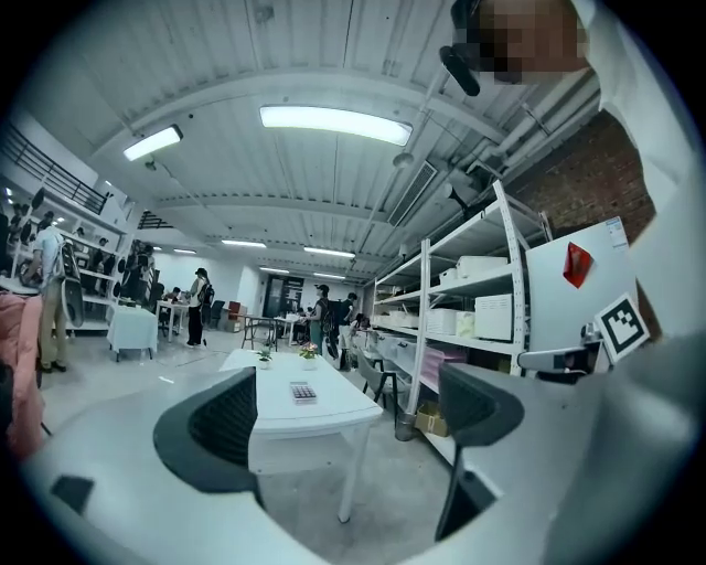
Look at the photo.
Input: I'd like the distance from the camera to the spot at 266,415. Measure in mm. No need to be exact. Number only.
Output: 394
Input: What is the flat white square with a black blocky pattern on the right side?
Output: A printed fiducial marker.
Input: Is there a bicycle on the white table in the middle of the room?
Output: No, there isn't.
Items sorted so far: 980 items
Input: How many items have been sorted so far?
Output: So far, 980 items have been sorted.
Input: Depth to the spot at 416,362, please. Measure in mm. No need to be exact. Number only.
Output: 1537
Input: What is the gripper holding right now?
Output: Nothing that can be seen.
